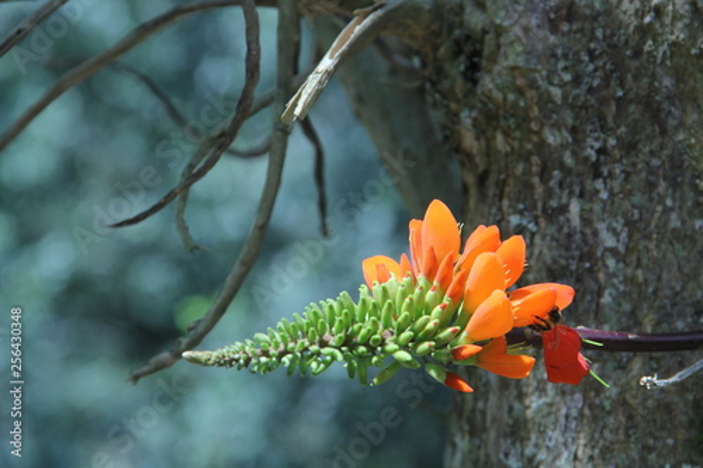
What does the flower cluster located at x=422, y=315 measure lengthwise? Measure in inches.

About 7 in.

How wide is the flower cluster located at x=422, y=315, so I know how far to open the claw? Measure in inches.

About 3 in.

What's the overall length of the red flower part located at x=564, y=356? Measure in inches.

About 1 in.

